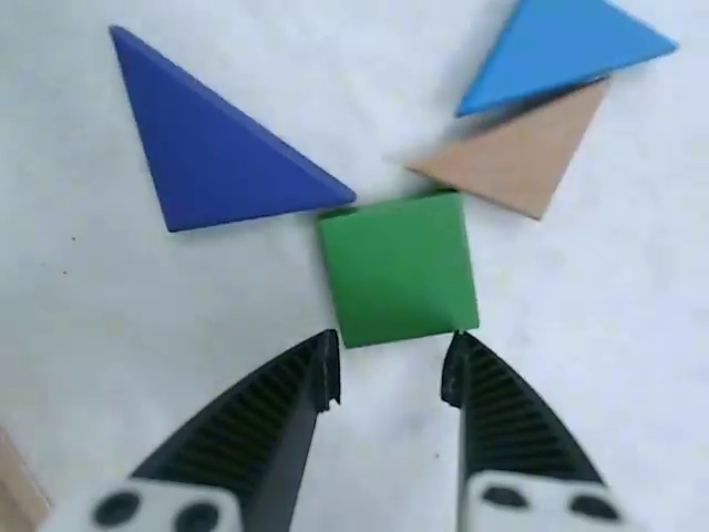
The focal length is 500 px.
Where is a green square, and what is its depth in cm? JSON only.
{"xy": [399, 266], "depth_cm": 12.2}
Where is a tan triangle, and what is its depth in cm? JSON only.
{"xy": [522, 154], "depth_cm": 11.1}
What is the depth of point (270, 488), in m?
0.085
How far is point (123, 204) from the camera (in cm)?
13.1
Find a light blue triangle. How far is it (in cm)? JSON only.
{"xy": [561, 50], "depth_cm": 10.2}
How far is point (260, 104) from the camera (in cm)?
12.0
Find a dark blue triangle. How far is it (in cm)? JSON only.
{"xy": [212, 143], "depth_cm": 11.5}
